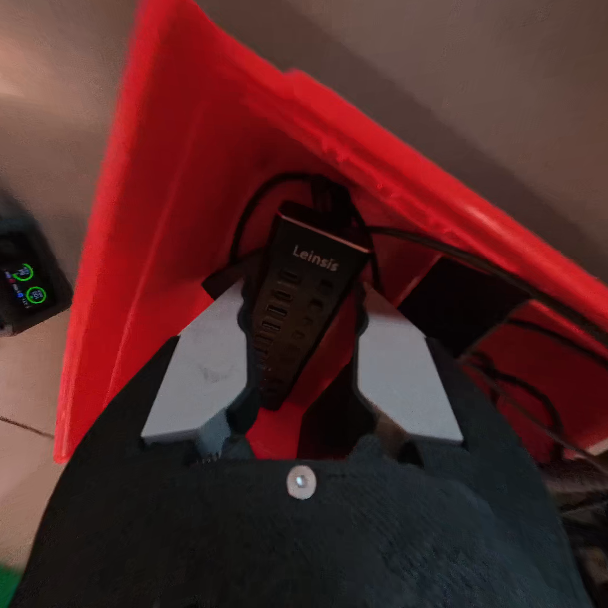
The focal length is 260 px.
**What's the depth to the spot at <438, 345> (centimeters)? Leave out the unit.**
8.8

**I need the actual distance from the spot at <301, 43> to the spot at <348, 246>, not the on-screen one. (Unit: centimeters) Leave out the unit.**
11.2

**What's the depth to the spot at <104, 345> (centimeters)? Leave out the unit.**
11.8

